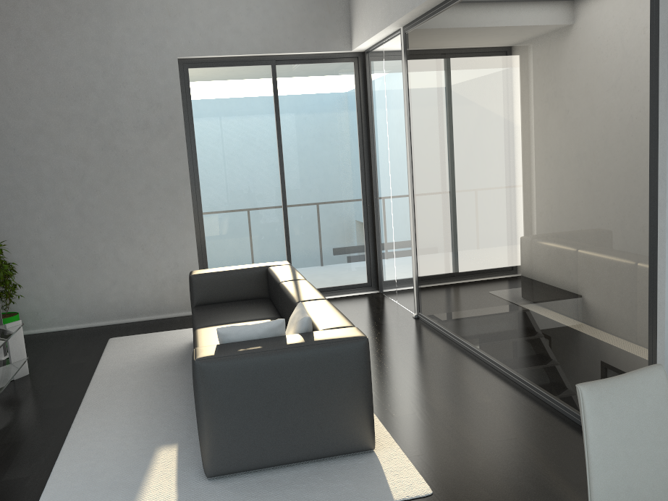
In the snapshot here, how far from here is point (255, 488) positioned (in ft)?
10.5

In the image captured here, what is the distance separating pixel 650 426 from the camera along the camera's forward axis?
1.76 metres

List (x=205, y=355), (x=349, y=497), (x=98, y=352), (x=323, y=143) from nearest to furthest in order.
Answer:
(x=349, y=497), (x=205, y=355), (x=98, y=352), (x=323, y=143)

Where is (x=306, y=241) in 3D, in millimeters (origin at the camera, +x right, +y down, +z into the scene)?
(-312, -102, 7266)

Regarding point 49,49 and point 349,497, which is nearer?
point 349,497

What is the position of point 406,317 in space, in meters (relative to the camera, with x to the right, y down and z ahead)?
(0.70, 0.65, 6.23)

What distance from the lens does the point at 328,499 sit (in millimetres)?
3033

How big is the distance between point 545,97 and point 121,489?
3.12 meters

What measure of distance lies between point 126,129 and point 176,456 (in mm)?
4007

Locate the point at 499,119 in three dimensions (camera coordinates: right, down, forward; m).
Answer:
(1.09, -0.86, 4.22)

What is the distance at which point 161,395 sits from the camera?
14.9 feet

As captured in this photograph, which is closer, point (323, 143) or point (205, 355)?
point (205, 355)

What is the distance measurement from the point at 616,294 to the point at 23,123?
566 centimetres

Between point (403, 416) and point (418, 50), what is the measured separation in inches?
124

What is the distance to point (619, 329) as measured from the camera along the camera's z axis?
3231mm

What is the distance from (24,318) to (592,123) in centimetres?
574

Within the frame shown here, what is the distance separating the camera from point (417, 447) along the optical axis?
353 centimetres

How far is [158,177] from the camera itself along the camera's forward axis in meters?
6.69

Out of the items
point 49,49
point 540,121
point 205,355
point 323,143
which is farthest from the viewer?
point 323,143

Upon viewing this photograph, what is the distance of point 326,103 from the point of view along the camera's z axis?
7.11 meters

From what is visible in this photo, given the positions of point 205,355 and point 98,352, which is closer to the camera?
point 205,355

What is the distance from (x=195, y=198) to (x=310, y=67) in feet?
6.21

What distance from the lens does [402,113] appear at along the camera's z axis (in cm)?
606
